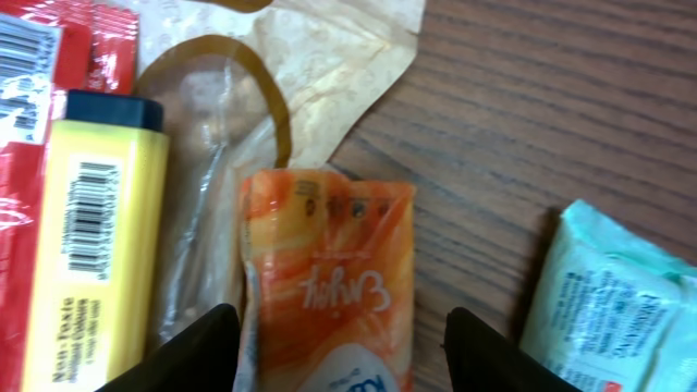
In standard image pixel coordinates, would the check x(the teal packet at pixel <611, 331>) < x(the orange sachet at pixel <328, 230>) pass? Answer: no
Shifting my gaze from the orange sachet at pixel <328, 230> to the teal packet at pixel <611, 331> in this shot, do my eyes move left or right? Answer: right
